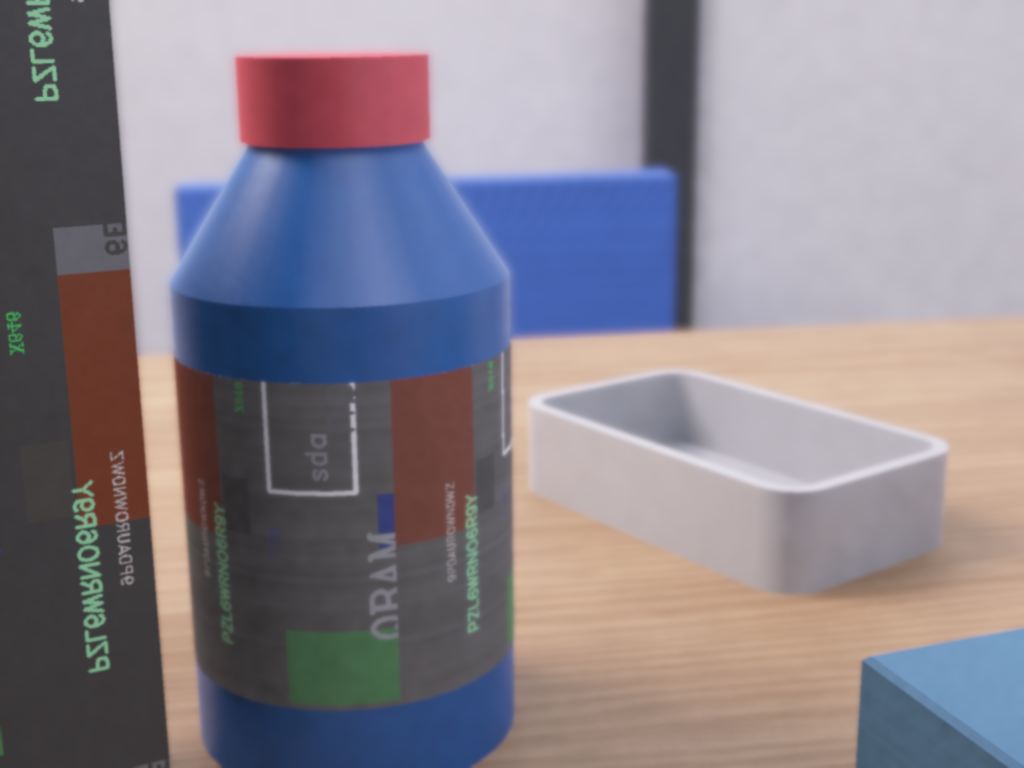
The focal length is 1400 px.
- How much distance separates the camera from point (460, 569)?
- 218 mm
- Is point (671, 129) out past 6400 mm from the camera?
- no
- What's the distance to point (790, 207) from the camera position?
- 2679 mm
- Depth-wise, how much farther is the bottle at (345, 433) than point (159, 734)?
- 29 mm
